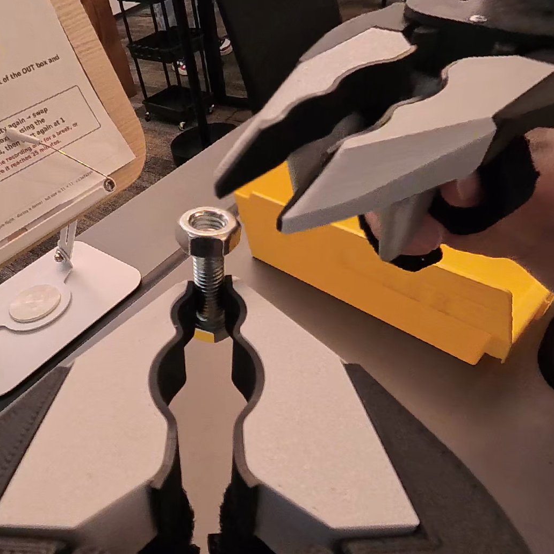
Input: Can you tell me which is farther away, the spot at pixel 94,20 or the spot at pixel 101,109?
Output: the spot at pixel 94,20
Input: From the camera's point of view, how much farther is the spot at pixel 290,421 than the spot at pixel 27,546? Roughly is fine. Spell it out.
Output: three centimetres
Input: please estimate depth for the spot at pixel 389,387
Roughly is fine. Spell it out.
Output: thirty-nine centimetres
Input: Tell me how far into the scene the spot at pixel 410,81 sits, measured from the camera. Roughly is fine. Spell it out.
Output: eighteen centimetres
